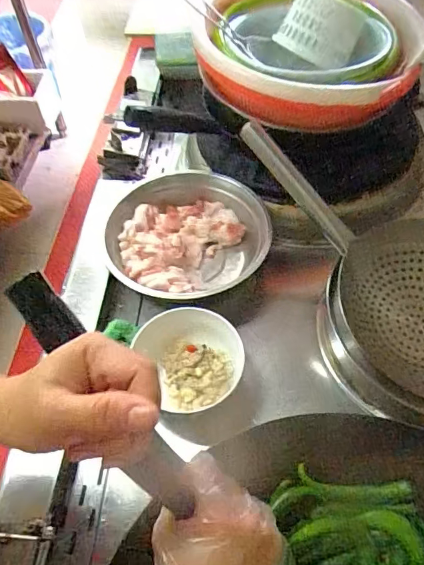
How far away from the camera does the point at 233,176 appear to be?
2.725 feet

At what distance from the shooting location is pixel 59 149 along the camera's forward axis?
2.216 meters

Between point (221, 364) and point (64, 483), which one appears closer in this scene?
point (64, 483)

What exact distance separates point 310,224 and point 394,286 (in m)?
0.177

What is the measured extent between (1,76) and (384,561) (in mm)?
2138

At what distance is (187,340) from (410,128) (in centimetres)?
50.2

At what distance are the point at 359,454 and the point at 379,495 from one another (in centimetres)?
4.4

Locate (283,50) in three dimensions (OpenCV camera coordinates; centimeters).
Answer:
(12.5, -40.4, 77.1)

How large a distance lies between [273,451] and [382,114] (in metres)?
0.533

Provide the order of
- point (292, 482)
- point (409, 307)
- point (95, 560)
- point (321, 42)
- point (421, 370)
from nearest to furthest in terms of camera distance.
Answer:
point (292, 482) → point (95, 560) → point (421, 370) → point (409, 307) → point (321, 42)

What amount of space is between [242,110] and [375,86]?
0.205 metres

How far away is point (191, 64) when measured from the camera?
99.5cm

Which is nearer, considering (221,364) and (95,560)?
(95,560)

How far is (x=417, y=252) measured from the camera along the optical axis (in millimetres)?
702

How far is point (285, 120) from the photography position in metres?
0.686

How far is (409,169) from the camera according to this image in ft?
2.522

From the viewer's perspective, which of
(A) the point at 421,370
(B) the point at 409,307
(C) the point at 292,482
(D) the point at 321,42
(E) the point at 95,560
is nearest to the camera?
(C) the point at 292,482

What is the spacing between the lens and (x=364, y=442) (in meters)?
0.418

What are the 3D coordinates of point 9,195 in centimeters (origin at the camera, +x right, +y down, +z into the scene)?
(-76.4, -32.7, 166.5)

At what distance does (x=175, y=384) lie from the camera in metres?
0.625

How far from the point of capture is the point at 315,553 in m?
0.418

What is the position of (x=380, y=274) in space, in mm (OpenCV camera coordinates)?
(263, -12, 691)

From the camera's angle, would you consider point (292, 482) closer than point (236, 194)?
Yes
